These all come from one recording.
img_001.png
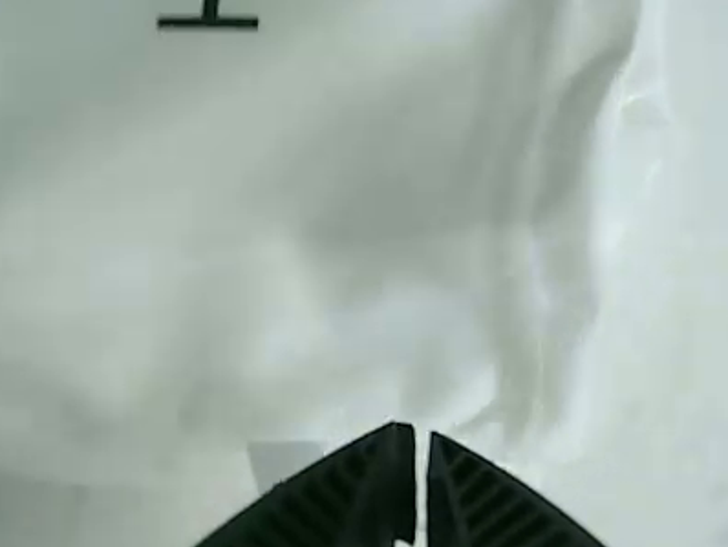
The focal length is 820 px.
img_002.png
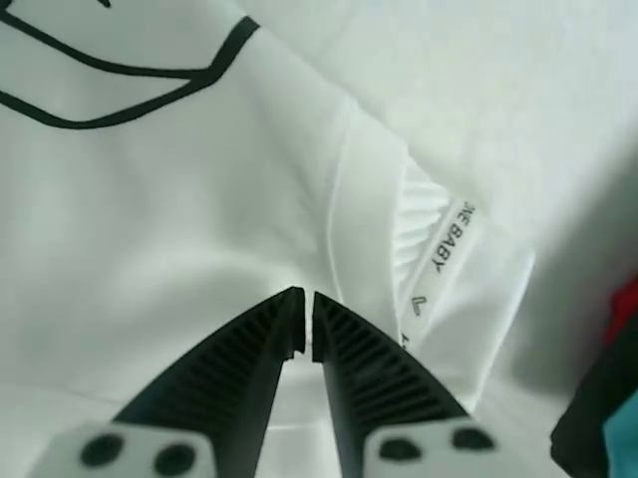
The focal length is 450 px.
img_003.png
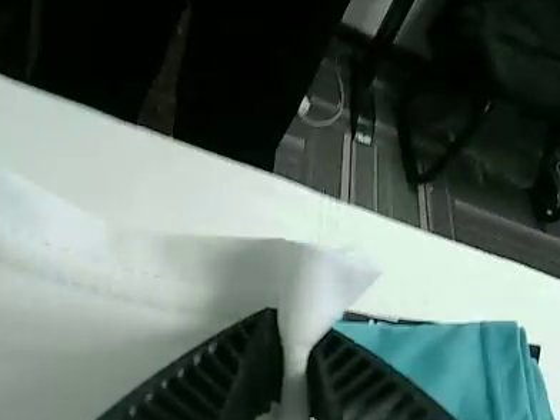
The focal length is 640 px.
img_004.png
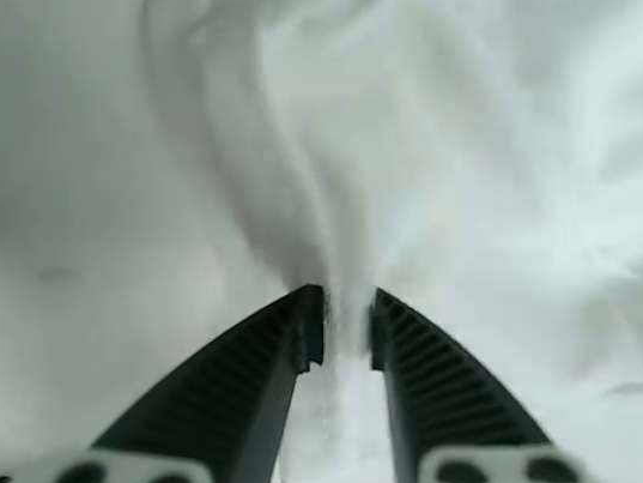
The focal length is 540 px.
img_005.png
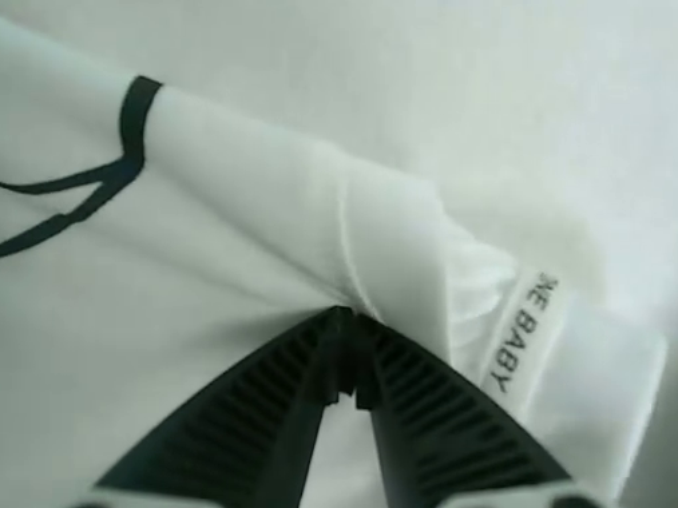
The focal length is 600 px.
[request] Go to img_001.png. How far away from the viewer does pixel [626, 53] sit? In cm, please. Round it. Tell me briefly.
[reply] The camera sees pixel [626, 53] at a depth of 18 cm.
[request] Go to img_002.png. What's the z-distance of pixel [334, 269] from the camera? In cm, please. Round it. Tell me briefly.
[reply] The distance between the lens and pixel [334, 269] is 14 cm.
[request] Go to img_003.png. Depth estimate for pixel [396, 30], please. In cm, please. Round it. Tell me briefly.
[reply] The distance from the camera to pixel [396, 30] is 184 cm.
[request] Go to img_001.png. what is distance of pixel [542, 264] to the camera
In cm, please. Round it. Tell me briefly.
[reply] In camera coordinates, pixel [542, 264] has a depth of 18 cm.
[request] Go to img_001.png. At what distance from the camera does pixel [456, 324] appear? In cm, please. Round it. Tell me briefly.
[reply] Pixel [456, 324] is at a depth of 19 cm.
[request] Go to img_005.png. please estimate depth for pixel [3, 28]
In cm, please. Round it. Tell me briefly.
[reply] From the lens, pixel [3, 28] is about 11 cm away.
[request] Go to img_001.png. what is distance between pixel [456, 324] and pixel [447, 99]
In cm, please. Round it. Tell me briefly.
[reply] distance from pixel [456, 324] to pixel [447, 99] is roughly 5 cm
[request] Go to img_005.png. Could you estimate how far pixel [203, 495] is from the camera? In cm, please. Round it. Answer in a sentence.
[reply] Relative to the camera, pixel [203, 495] sits at a depth of 8 cm.
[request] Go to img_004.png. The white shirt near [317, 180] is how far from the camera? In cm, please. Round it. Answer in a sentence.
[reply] The white shirt near [317, 180] is at a depth of 14 cm.
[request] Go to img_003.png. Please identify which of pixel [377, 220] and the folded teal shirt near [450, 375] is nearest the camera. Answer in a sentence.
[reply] Comparing pixel [377, 220] and the folded teal shirt near [450, 375], the smaller distance from the camera belongs to the folded teal shirt near [450, 375].
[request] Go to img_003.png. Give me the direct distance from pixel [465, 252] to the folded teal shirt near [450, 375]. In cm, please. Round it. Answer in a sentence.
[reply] The 3D distance between pixel [465, 252] and the folded teal shirt near [450, 375] comes to 21 cm.
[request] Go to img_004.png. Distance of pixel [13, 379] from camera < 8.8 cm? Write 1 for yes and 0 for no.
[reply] 0
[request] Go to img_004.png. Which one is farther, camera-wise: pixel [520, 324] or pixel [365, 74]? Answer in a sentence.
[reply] Seen from the camera, of pixel [520, 324] and pixel [365, 74] the further one is pixel [520, 324].
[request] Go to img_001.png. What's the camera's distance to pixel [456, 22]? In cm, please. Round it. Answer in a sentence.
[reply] The distance between the camera and pixel [456, 22] comes out to 18 cm.
